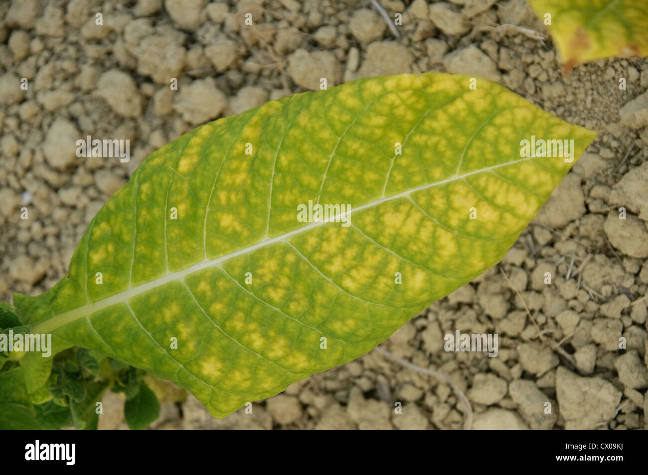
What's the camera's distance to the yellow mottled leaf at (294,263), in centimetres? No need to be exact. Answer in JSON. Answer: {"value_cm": 36}
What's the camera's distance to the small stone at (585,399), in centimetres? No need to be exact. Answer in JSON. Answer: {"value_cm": 45}
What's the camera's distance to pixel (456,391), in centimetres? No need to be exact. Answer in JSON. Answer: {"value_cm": 47}
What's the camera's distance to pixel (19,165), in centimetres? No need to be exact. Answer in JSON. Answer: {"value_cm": 52}
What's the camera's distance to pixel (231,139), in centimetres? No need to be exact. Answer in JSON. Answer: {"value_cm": 36}
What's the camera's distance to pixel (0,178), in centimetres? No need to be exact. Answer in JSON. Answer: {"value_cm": 52}
